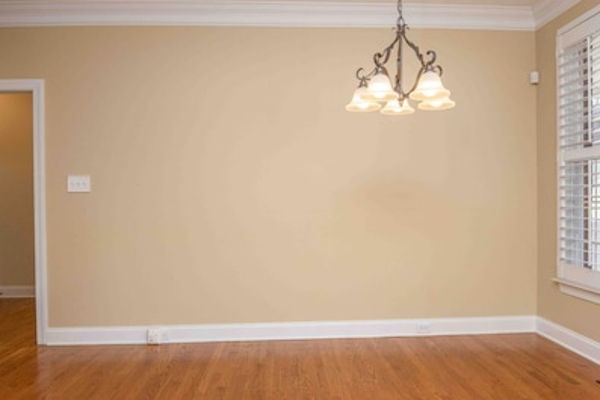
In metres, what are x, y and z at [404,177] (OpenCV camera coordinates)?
(0.91, -0.20, 3.69)

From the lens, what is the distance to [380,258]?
368cm

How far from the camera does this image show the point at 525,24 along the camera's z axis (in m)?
3.74

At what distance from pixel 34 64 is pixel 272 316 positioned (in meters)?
2.92

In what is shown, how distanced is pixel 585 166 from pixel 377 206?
1602 millimetres

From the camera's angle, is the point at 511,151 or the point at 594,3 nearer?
the point at 594,3

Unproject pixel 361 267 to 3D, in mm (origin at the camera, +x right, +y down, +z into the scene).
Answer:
(539, 589, 3668)

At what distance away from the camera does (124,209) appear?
361 centimetres

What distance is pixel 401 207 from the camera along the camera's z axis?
12.1 feet

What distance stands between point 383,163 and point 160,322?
233cm

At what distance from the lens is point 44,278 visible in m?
3.57

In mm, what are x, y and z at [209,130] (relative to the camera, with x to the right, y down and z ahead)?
(-765, -588, 3622)

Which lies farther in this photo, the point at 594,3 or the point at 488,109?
the point at 488,109

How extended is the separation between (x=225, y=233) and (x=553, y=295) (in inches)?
110

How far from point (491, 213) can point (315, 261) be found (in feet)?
5.30

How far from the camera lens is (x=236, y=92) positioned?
3629mm

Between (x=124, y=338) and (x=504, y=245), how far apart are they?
11.0 ft

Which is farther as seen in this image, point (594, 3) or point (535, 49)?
point (535, 49)

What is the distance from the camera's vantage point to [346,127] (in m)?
3.67

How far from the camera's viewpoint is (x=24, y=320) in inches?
172

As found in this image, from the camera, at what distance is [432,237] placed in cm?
370
